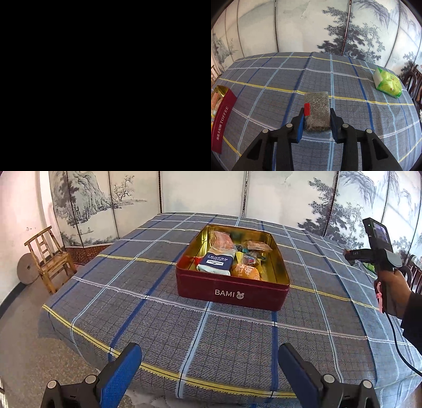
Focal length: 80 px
> Tell me which of the grey-blue checked cloth at column 349, row 84 and the speckled snack bar at column 316, row 112 sits nearer to the lens.
the speckled snack bar
> Please estimate how far the speckled snack bar at column 316, row 112 lies from the grey-blue checked cloth at column 349, row 84. [centimeters]
approximately 18.8 cm
> Camera distance of the spot at pixel column 357, row 89? [centimeters]
approximately 23.8 cm
> camera to the spot at pixel column 269, row 100 distance pls
[centimeters]
approximately 18.9 cm
> Does the spot at pixel column 326, row 117 fall at a range of less than 6 cm from the camera? Answer yes or no.
no
> Which object, the spot at pixel column 370, row 93 or the spot at pixel column 317, row 140, has more distance to the camera?
the spot at pixel column 370, row 93
